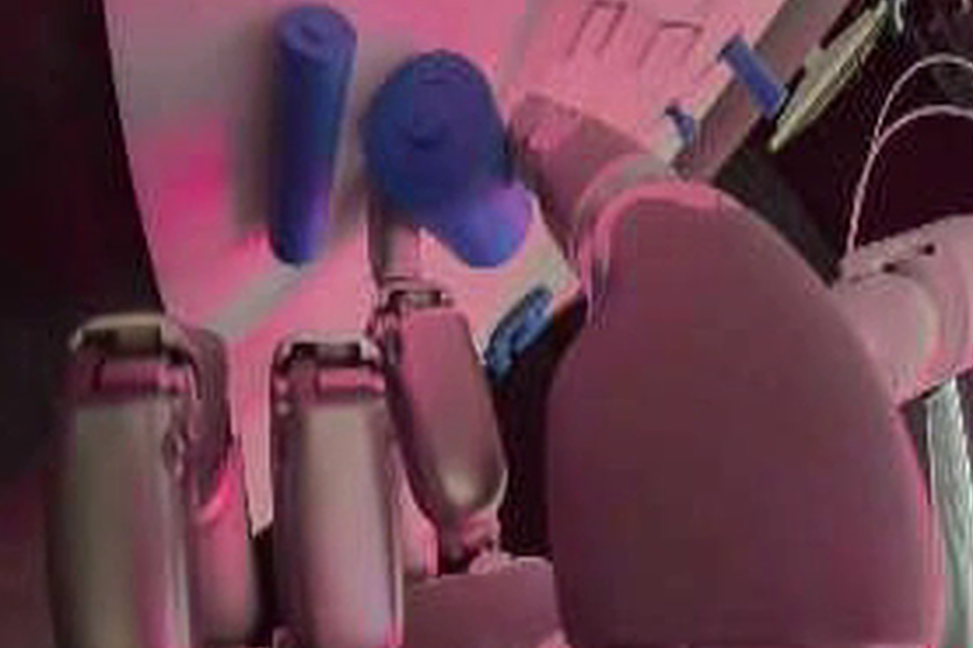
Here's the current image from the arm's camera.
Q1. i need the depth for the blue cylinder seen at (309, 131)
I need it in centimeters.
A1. 8.2cm

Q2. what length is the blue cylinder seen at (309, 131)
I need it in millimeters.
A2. 49mm

